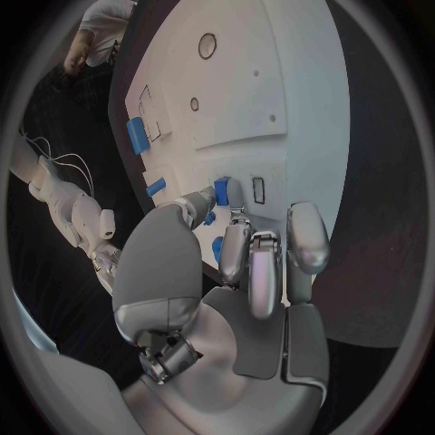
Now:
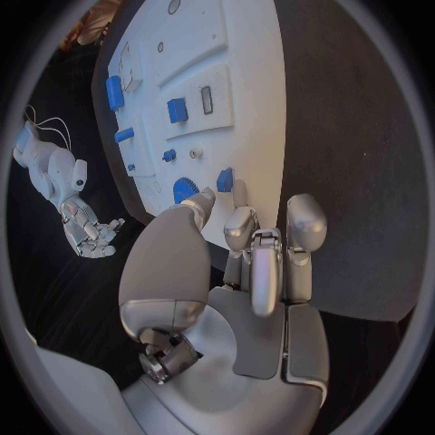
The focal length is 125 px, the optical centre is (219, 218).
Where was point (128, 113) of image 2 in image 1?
[155, 158]
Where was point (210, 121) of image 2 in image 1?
[261, 210]
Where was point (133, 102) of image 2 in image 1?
[161, 150]
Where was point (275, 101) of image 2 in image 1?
[328, 208]
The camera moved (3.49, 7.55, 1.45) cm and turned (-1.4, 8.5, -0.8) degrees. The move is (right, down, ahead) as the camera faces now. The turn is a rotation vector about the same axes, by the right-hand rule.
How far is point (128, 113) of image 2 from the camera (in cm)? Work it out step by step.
Same point in image 1: (155, 158)
Lens distortion: too large to triangulate
Depth: about 19.1 cm
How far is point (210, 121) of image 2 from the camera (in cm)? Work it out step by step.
Same point in image 1: (261, 210)
Lens distortion: too large to triangulate
Depth: about 12.1 cm
